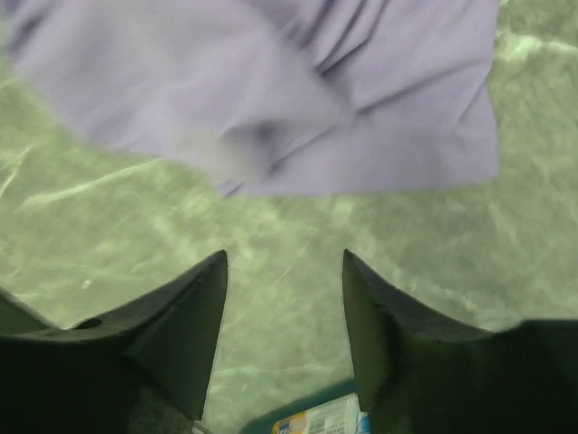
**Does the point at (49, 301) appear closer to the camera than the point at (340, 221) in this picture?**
No

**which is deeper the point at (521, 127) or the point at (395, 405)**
point at (521, 127)

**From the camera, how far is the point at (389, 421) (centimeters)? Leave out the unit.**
7.5

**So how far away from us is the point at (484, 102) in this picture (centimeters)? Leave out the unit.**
21.3

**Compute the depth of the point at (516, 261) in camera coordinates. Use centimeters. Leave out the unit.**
26.5

